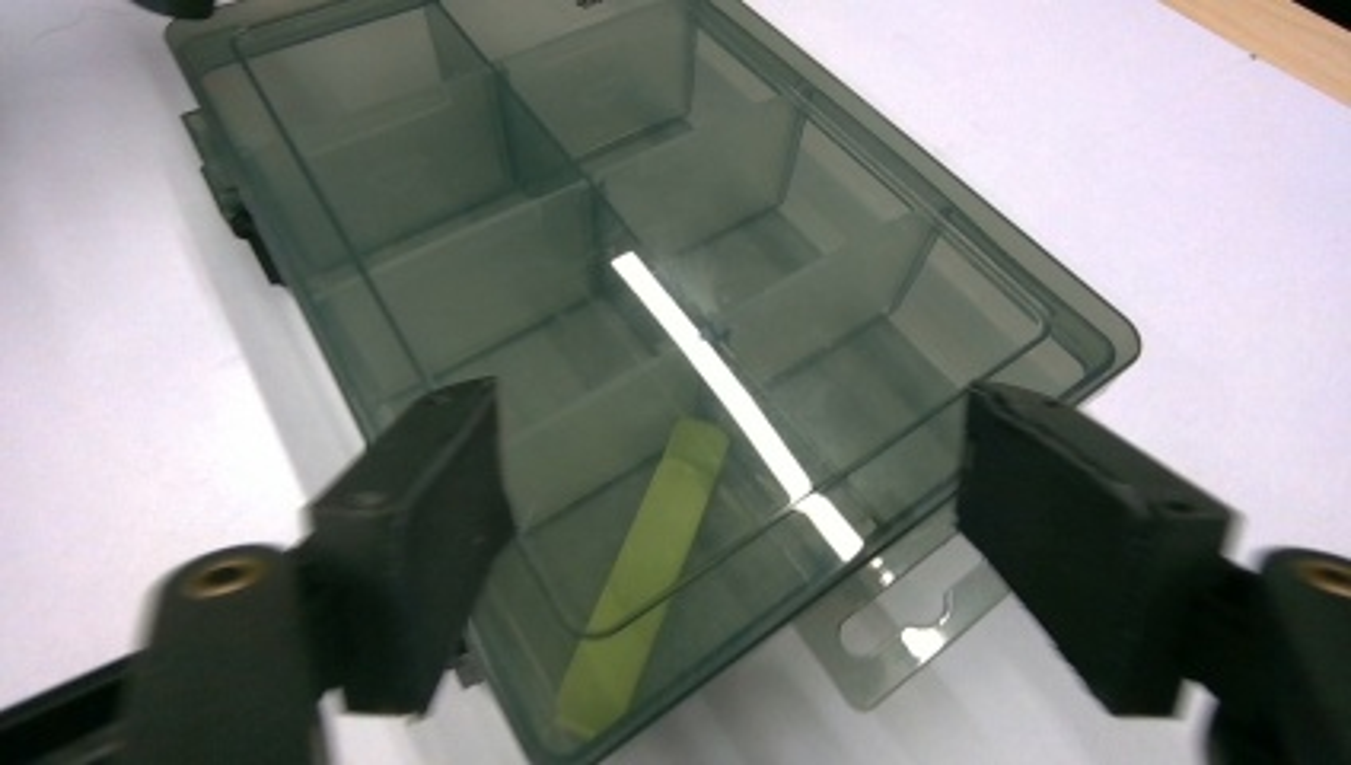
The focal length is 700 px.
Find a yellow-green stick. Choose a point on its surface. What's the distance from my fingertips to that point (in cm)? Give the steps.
Where the fingertips would meet: at (729, 421), depth ≈ 11.2 cm
Yellow-green stick: at (645, 575), depth ≈ 14.0 cm
Ahead = object depth - fingertip depth = 14.0 - 11.2 = 2.8 cm
Right of the fingertips ≈ -1.5 cm
Down from the fingertips ≈ 3.3 cm
Straight-line distance = √(ahead² + right² + down²) = √(2.8² + (-1.5)² + 3.3²) = 4.6 cm
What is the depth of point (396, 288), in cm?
14.4
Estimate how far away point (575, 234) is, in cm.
16.5
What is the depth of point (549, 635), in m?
0.14
